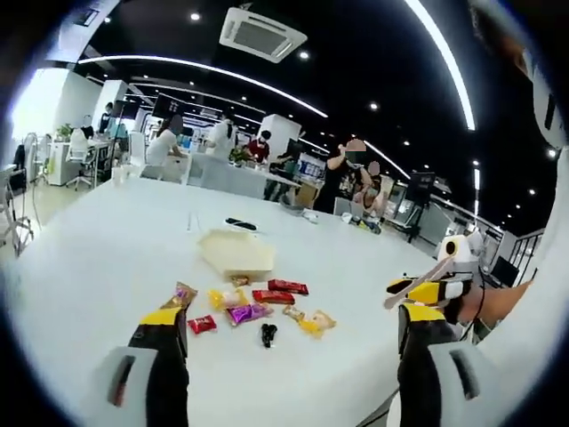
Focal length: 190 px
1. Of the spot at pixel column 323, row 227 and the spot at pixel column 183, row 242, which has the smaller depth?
The spot at pixel column 183, row 242, I think.
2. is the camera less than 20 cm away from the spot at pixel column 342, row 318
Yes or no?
no
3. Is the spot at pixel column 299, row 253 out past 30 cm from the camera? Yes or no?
yes
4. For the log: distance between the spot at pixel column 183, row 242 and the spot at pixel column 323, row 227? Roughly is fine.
Best guess: 75 cm.
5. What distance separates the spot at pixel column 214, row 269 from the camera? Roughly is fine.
Maybe 41 cm.
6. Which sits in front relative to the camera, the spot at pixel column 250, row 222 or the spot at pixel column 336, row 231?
Going with the spot at pixel column 250, row 222.
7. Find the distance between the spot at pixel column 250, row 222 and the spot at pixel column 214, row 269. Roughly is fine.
Approximately 37 cm.
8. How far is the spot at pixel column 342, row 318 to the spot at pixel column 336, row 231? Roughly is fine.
Straight line: 68 cm.
